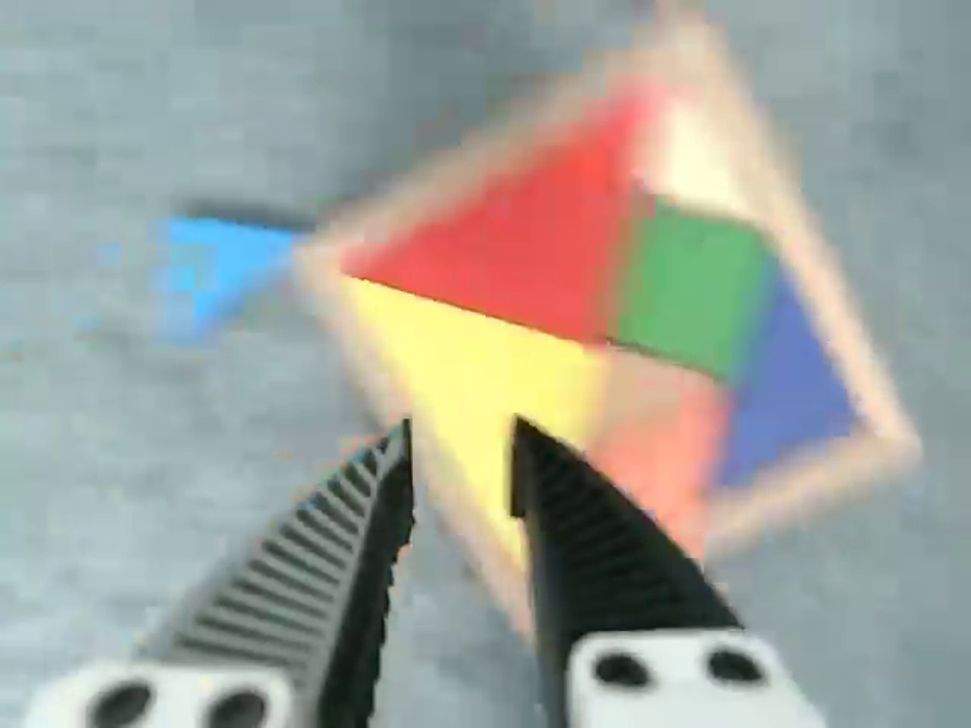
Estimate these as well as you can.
How much distance separates the camera from the green square at pixel (692, 287)?

Measured from the camera, the green square at pixel (692, 287) is 168 mm away.

How much distance separates the camera from the yellow triangle at pixel (471, 370)?

Measured from the camera, the yellow triangle at pixel (471, 370) is 179 mm away.

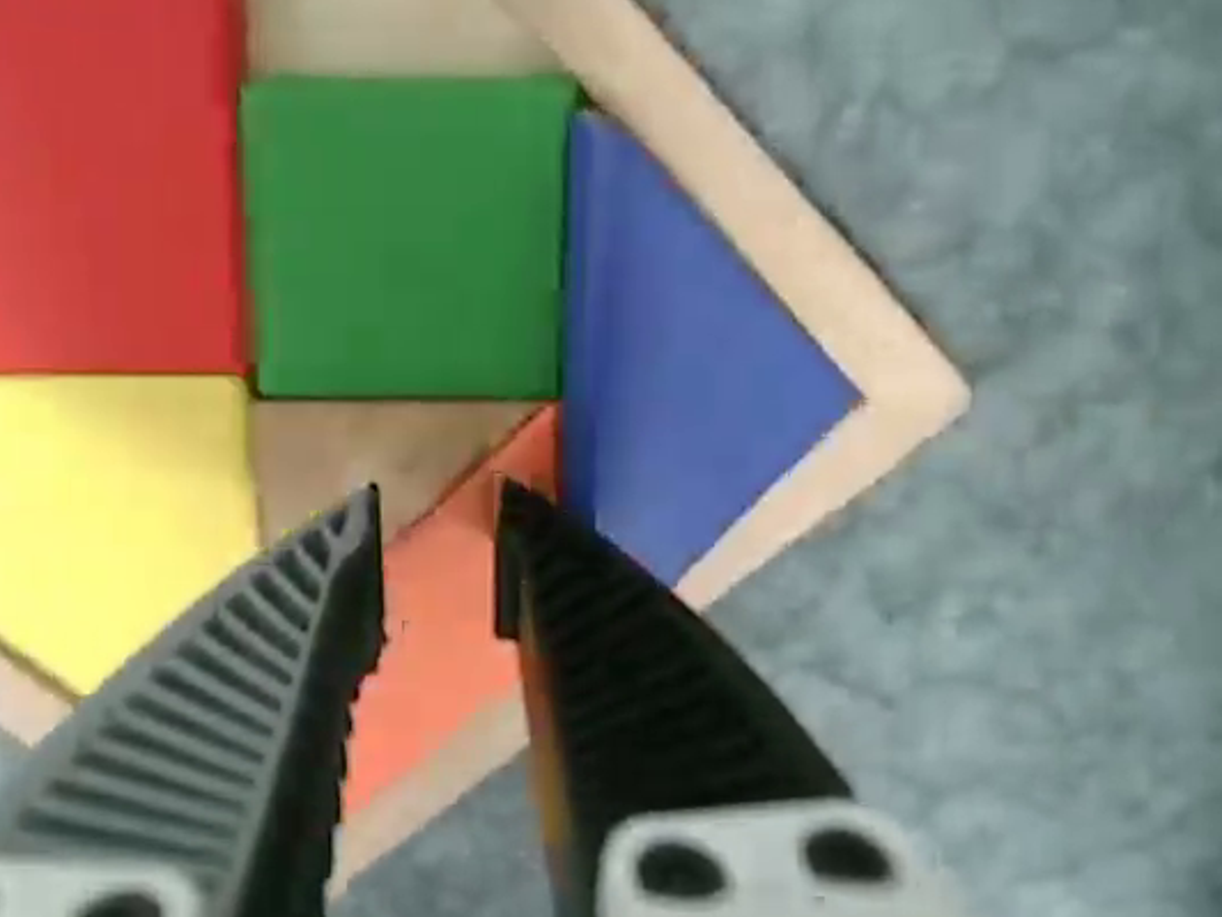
How much distance separates the camera from the yellow triangle at pixel (67, 509)?

Measured from the camera, the yellow triangle at pixel (67, 509) is 128 mm away.

How much distance separates the camera from the red triangle at pixel (21, 205)?

Measured from the camera, the red triangle at pixel (21, 205) is 113 mm away.

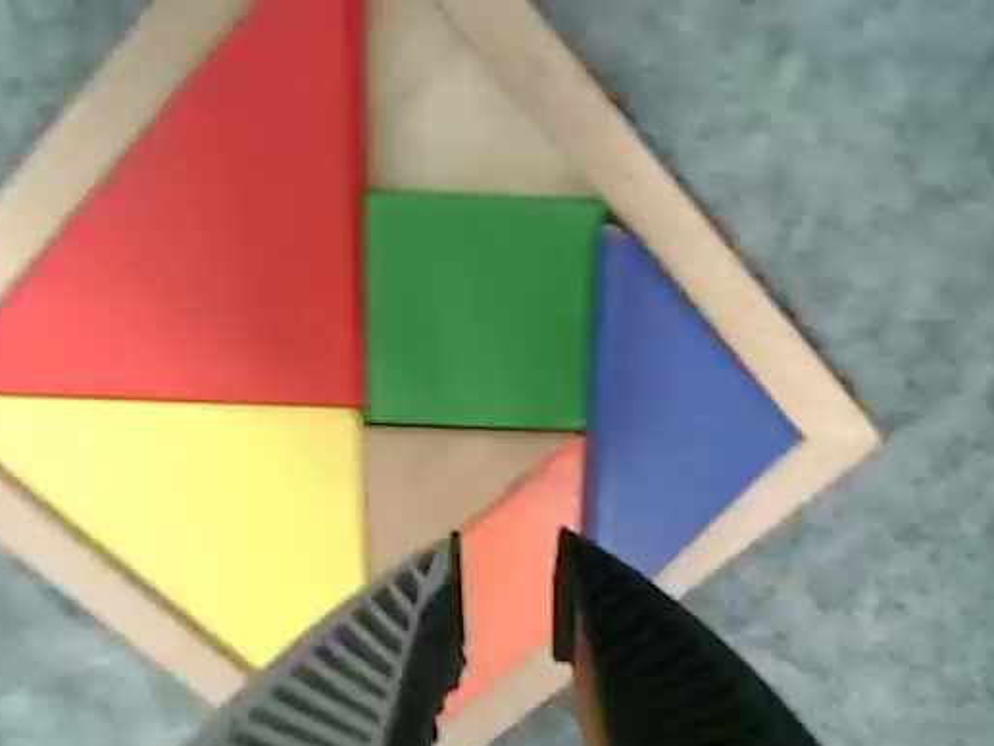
How much distance separates the camera from the red triangle at pixel (198, 279)?

Measured from the camera, the red triangle at pixel (198, 279) is 130 mm away.

How much distance separates the camera from the yellow triangle at pixel (229, 504)?

Measured from the camera, the yellow triangle at pixel (229, 504) is 146 mm away.

